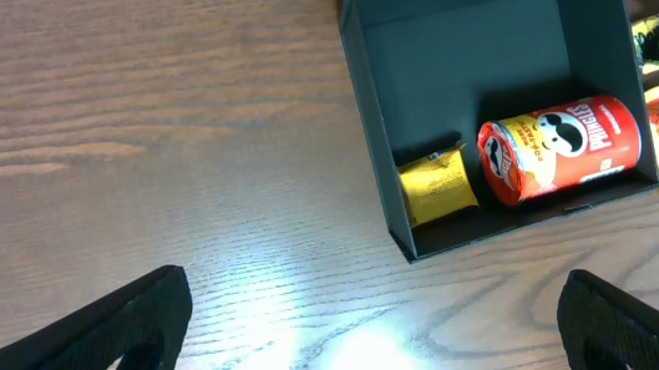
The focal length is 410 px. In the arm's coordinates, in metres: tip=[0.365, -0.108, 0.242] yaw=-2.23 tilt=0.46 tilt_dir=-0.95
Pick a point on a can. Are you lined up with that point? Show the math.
Can: pixel (556, 147)
Where the gripper would land: (327, 181)
Offset right in the image ≈ 0.163 m
Offset up in the image ≈ 0.033 m
Image right, in the arm's axes = (cos(yaw), sin(yaw)) = (cos(-2.23), sin(-2.23)) = (-0.612, -0.790)
Image up, in the arm's axes = (-sin(yaw), cos(yaw)) = (0.790, -0.612)
Move = offset right × image right + offset up × image up = 0.163 × (-0.612, -0.790) + 0.033 × (0.790, -0.612) = (-0.074, -0.149) m
Target = tip + move = (0.365, -0.108) + (-0.074, -0.149) = (0.291, -0.257) m
Length of the move = √((-0.074)² + (-0.149)²) = 0.166 m
Lined up (within 0.02 m)? 0.166 ≥ 0.02, so no
